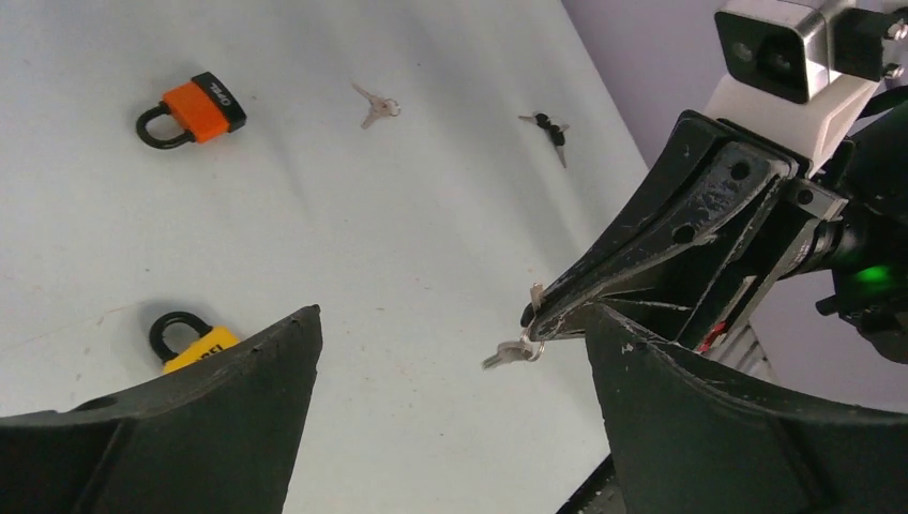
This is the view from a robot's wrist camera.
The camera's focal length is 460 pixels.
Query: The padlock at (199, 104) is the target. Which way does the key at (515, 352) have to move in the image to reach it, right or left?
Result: left
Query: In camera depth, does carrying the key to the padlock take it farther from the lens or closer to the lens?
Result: farther
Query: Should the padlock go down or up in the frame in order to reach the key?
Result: down
